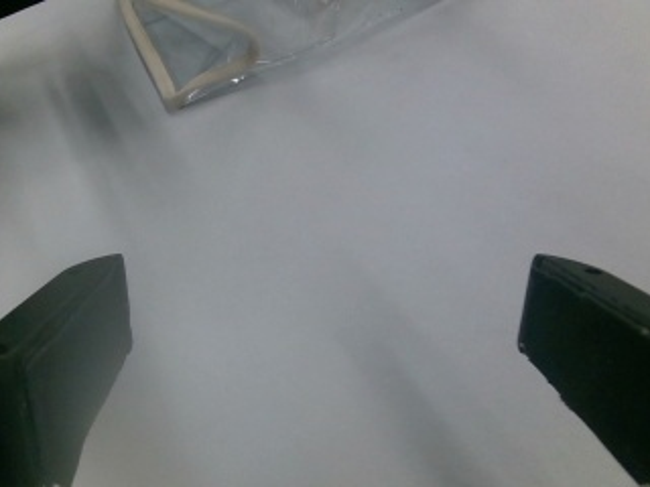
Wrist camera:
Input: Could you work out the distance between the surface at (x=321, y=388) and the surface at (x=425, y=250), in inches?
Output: The surface at (x=321, y=388) and the surface at (x=425, y=250) are 2.9 in apart.
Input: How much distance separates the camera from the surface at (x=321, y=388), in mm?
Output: The camera is separated from the surface at (x=321, y=388) by 168 mm.
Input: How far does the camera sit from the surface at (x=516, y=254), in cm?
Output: Relative to the camera, the surface at (x=516, y=254) sits at a depth of 19.0 cm.
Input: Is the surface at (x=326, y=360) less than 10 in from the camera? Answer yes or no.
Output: yes
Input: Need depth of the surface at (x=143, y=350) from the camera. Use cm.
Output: The surface at (x=143, y=350) is at a depth of 18.8 cm.
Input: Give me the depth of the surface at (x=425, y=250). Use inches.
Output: In this image, the depth of the surface at (x=425, y=250) is roughly 7.7 in.
